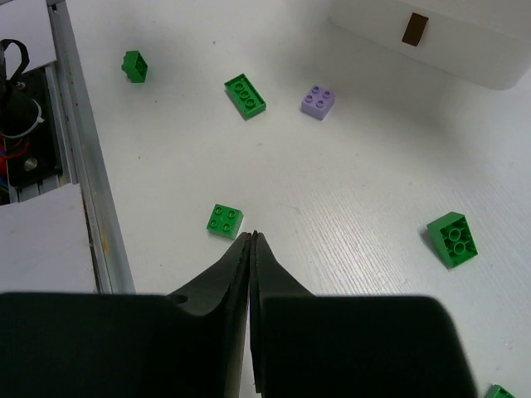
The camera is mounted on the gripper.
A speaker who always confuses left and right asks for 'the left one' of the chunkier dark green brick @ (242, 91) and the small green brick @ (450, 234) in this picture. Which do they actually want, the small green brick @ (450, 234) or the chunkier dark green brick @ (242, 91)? the small green brick
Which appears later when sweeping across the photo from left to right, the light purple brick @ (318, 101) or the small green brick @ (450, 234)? the small green brick
